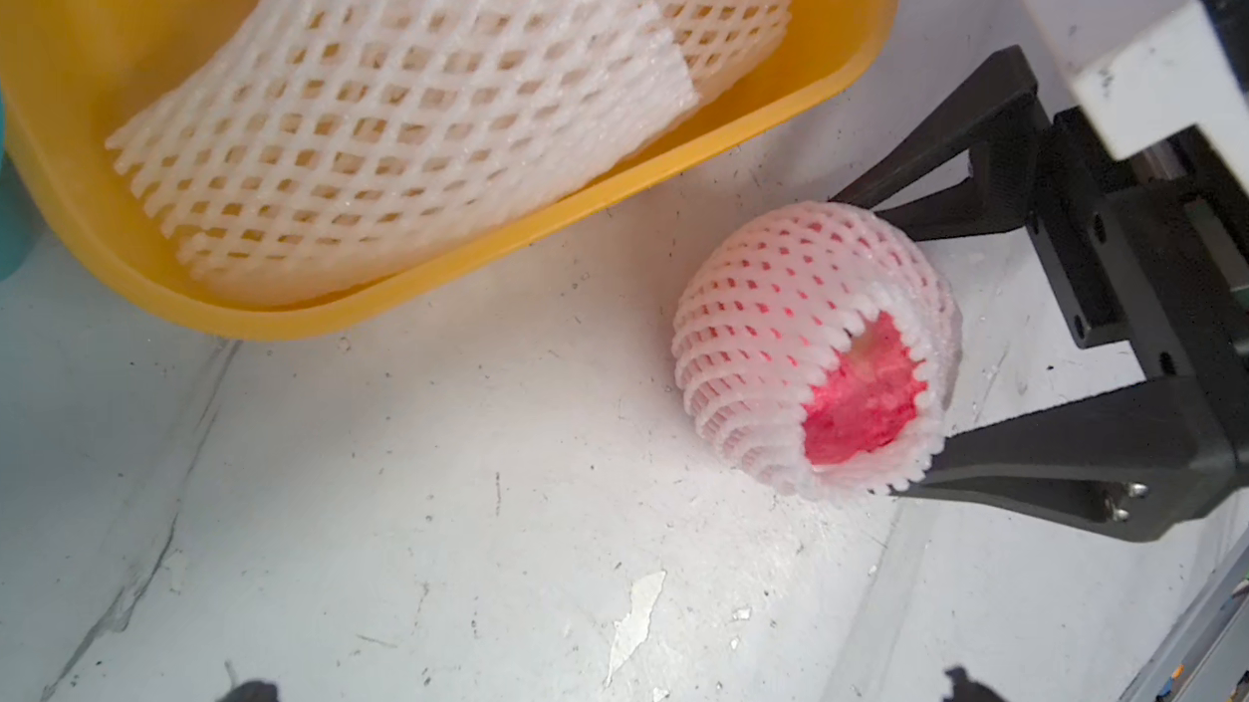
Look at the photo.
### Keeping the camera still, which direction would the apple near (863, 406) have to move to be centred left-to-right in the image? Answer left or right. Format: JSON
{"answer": "left"}

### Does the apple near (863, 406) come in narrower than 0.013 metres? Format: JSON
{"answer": false}

